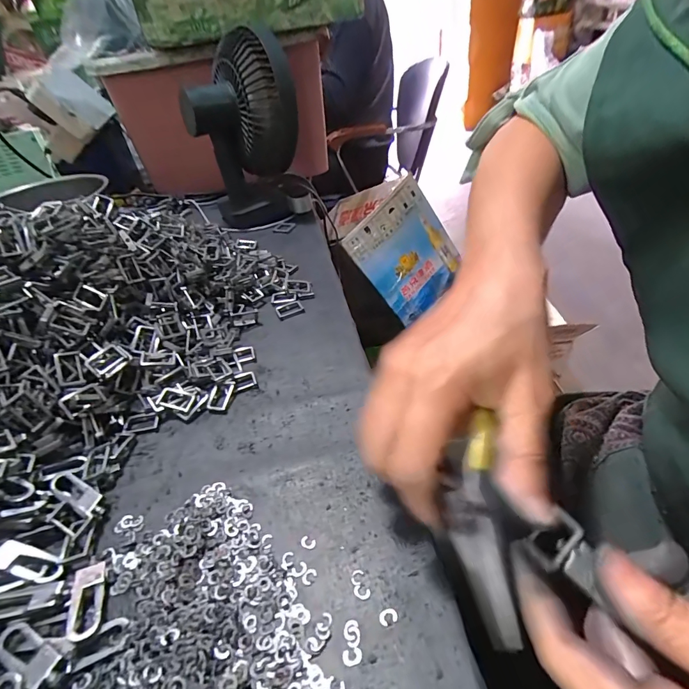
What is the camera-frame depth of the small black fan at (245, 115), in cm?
55.0
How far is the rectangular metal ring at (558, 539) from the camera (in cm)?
18.0
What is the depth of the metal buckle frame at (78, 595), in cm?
20.8
